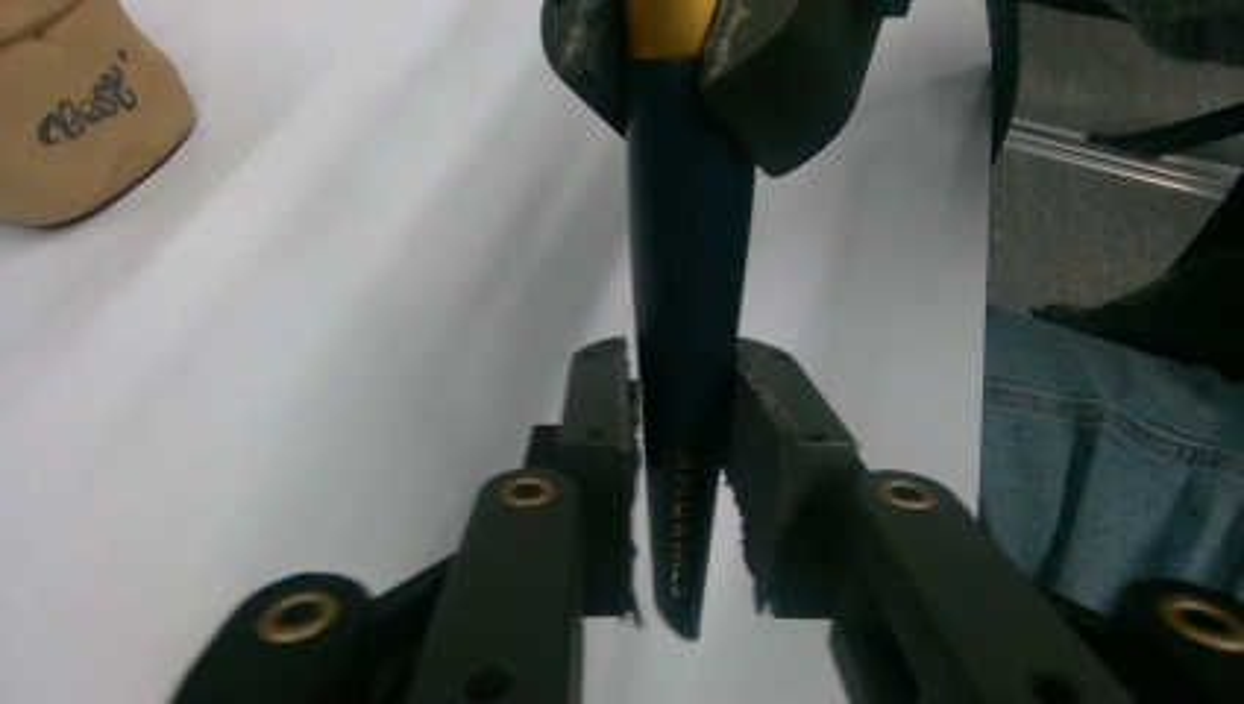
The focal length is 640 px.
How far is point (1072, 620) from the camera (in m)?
0.060
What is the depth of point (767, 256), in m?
0.224
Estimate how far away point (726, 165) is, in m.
0.080
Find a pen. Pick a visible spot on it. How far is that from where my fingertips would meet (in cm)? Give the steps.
Where the fingertips would meet: at (676, 394), depth: about 11.4 cm
Pen: at (688, 165), depth: about 8.0 cm
Forward = object depth - fingertip depth = 8.0 - 11.4 = -3.4 cm
Right of the fingertips: about -0.1 cm
Down from the fingertips: about -3.1 cm
Straight-line distance = sqrt(forward^2 + right^2 + down^2) = sqrt((-3.4)^2 + (-0.1)^2 + (-3.1)^2) = 4.6 cm
